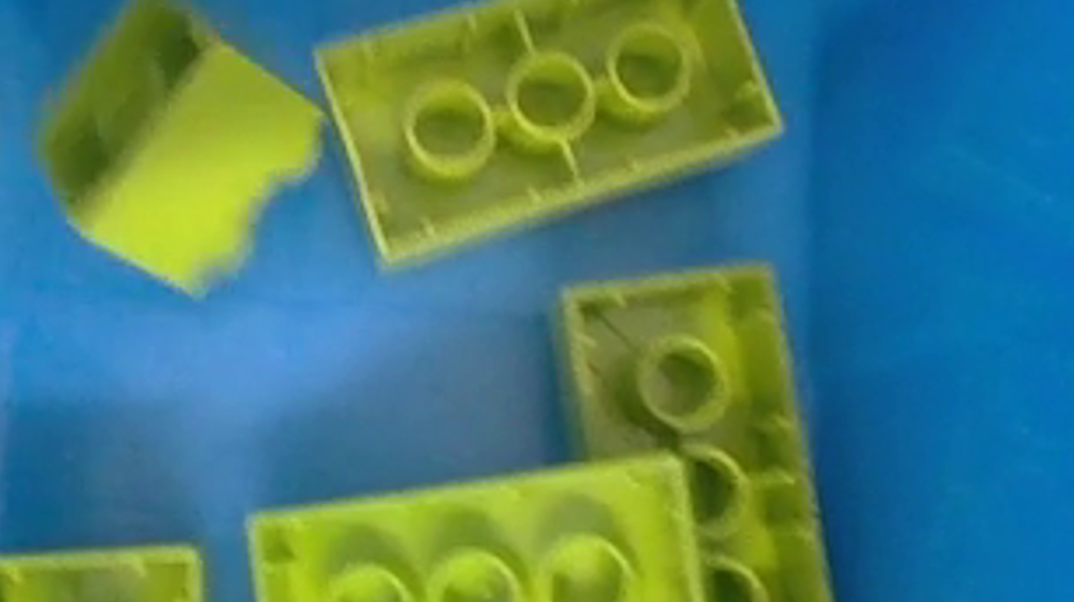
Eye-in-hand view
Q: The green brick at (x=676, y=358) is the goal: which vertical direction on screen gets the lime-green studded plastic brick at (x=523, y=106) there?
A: down
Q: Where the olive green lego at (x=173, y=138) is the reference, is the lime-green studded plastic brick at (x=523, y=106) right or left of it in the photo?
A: right
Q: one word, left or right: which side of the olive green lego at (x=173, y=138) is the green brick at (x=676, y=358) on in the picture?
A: right
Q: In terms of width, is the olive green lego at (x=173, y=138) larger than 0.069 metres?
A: nope
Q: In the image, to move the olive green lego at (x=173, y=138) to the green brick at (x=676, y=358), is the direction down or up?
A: down
